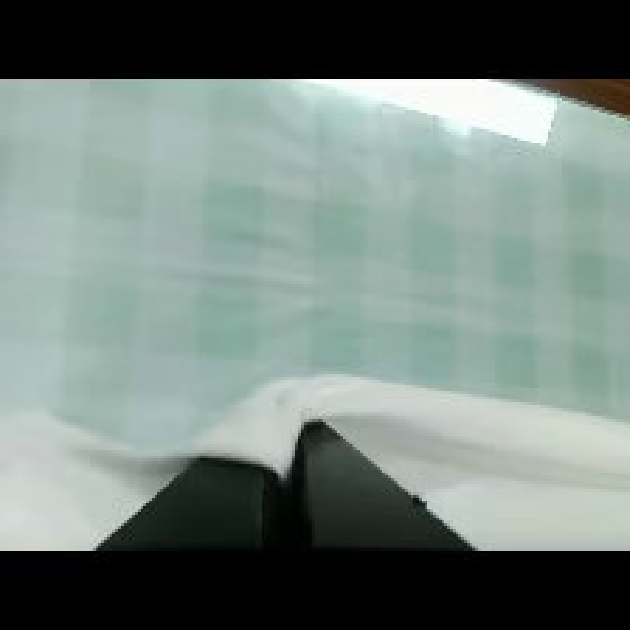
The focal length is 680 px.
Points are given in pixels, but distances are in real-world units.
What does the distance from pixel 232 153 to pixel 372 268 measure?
125mm

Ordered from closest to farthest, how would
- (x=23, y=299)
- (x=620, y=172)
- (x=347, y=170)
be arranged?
(x=23, y=299) → (x=347, y=170) → (x=620, y=172)

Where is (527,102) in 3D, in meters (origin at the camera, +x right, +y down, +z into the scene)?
(0.193, -0.185, 0.558)

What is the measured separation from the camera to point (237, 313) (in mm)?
431

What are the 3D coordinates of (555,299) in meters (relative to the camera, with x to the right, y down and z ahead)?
(0.209, -0.021, 0.539)

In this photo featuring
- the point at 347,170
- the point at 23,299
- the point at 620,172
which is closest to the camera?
the point at 23,299

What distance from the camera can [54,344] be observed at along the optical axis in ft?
1.256

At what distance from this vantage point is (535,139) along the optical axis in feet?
1.826

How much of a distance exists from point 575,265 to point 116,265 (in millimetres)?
367

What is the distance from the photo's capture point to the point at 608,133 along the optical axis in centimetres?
58.8

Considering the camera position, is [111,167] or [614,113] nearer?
[111,167]

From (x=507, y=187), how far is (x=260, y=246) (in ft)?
0.722

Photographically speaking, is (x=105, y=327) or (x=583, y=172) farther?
(x=583, y=172)

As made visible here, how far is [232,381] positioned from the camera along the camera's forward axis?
1.384 ft

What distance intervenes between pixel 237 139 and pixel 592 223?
0.313 meters

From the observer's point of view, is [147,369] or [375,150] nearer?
[147,369]

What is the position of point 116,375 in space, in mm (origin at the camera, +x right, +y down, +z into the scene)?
(-103, 29, 394)

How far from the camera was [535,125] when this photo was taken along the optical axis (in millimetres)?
558

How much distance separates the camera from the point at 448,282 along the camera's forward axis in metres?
0.499

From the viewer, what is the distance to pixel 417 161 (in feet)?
1.655

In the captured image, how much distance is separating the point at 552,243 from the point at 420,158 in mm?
135

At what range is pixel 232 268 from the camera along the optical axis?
43.4cm

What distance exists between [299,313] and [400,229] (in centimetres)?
10.5
